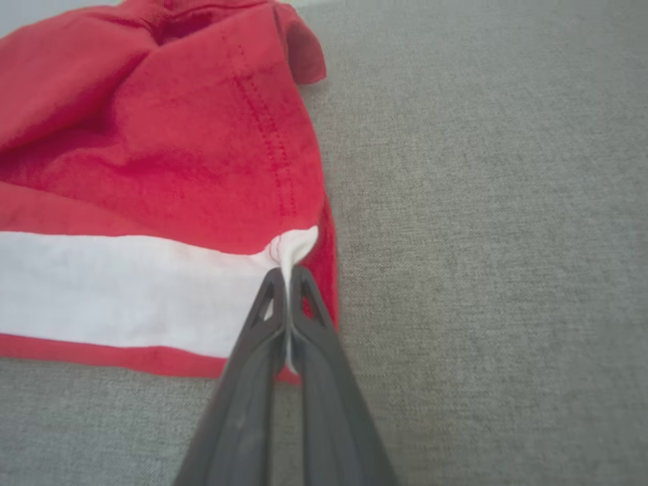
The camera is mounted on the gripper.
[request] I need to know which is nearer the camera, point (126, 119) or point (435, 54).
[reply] point (126, 119)
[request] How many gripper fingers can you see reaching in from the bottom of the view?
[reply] Two fingers
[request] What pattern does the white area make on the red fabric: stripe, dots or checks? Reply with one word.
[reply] Stripe
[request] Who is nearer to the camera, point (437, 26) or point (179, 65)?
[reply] point (179, 65)
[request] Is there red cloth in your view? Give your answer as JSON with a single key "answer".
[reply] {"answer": "yes"}
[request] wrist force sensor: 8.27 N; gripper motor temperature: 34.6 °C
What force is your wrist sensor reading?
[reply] 8.27 N
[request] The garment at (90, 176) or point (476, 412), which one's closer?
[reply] point (476, 412)
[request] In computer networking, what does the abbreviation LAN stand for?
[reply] Local area network
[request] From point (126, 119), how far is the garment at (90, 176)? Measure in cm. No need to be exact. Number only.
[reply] 3
